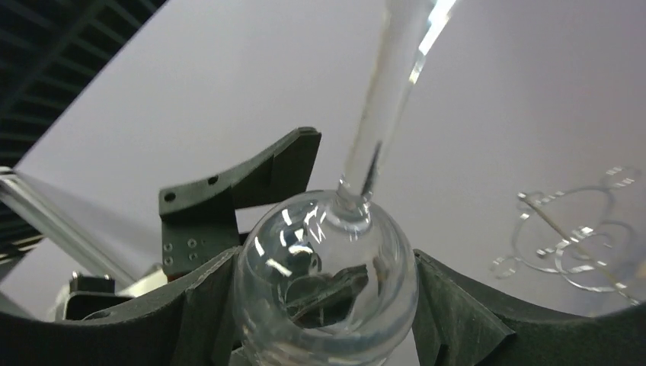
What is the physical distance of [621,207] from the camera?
1.959ft

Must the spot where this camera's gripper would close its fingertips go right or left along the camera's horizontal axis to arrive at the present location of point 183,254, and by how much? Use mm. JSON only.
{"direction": "left", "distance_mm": 90}

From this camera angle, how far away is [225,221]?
22.3 cm

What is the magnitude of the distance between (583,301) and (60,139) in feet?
3.35

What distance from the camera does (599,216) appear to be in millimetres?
599

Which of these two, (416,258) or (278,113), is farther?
(278,113)

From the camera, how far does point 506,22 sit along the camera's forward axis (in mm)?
564

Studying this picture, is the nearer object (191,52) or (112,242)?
(191,52)

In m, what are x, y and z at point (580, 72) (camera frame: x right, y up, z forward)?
(0.441, 0.202, 0.573)

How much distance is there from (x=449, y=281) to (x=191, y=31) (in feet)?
2.07

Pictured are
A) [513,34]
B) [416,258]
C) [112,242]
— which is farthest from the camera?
[112,242]

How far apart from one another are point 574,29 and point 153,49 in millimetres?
737

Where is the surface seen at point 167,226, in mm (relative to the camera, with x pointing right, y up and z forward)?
(-104, -25, 212)

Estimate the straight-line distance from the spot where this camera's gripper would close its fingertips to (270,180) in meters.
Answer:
0.08

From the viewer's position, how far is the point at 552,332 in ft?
0.17

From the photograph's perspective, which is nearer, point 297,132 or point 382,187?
point 297,132

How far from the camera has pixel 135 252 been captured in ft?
2.08

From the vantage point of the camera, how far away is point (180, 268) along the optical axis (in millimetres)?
202

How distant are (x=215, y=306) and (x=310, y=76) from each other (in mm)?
527

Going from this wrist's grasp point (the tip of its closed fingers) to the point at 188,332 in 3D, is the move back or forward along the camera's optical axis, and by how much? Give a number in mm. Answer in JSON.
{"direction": "back", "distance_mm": 63}

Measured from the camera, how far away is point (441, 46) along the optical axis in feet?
1.86

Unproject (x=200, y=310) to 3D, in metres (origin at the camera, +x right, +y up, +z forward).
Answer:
(-0.036, -0.035, 0.093)

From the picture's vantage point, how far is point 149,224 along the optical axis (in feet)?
2.05

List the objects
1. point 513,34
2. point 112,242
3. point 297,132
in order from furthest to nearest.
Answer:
point 112,242, point 513,34, point 297,132

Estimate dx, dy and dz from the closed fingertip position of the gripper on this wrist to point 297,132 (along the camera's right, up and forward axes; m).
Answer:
(-0.016, 0.057, 0.040)

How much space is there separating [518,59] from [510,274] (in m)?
0.39

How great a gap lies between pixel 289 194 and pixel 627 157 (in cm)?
67.2
